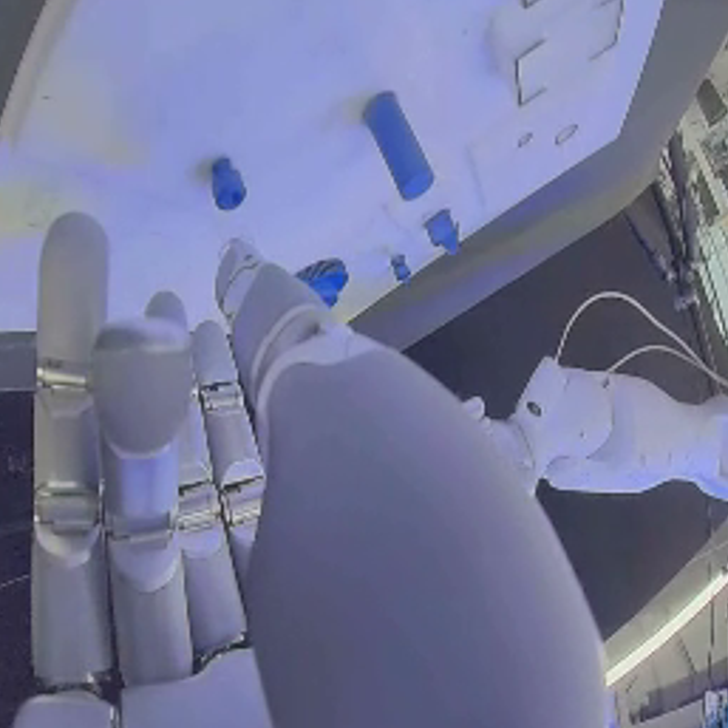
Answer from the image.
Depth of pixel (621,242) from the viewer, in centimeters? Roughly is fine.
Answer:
Looks like 74 cm.
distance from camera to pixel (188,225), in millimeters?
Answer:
Roughly 183 mm from the viewpoint.
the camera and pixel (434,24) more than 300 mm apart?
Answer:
No
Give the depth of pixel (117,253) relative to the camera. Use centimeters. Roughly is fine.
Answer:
17 cm from the camera.
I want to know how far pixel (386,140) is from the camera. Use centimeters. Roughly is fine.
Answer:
It's roughly 16 cm from the lens.
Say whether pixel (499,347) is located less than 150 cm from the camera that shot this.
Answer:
Yes
